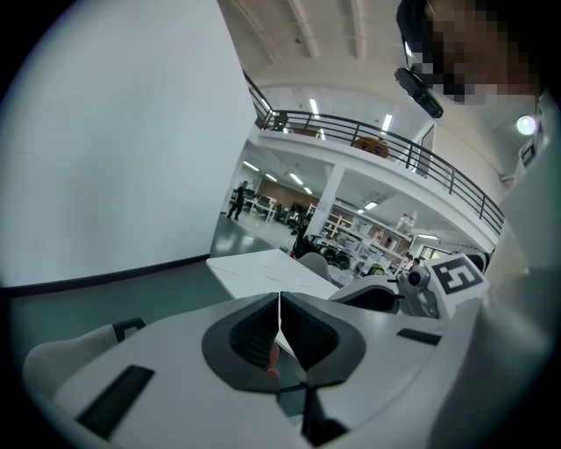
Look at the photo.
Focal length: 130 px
Locate a white column with one point. (Use "can't see it" if it's out of view.) Answer: (332, 189)
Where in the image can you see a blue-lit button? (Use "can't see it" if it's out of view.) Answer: can't see it
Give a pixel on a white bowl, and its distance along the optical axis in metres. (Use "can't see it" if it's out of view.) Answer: can't see it
Find the black railing. Give the pixel, then the depth in metres. (Use "can't see it" if it's out of view.) Answer: (385, 137), 2.6 m
